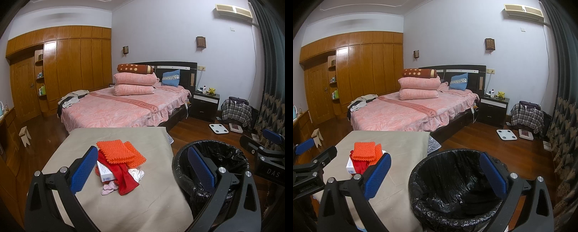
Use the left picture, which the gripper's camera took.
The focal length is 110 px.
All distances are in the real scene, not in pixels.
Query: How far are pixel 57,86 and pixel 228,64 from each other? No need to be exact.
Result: About 4.1 meters.
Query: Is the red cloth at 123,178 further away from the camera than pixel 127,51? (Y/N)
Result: N.
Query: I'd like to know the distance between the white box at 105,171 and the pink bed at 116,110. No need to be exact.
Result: About 0.8 meters.
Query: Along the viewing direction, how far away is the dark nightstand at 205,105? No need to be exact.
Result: About 1.7 meters.
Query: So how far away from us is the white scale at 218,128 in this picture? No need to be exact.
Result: About 1.5 meters.
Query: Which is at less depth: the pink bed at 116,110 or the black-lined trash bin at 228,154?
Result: The black-lined trash bin.
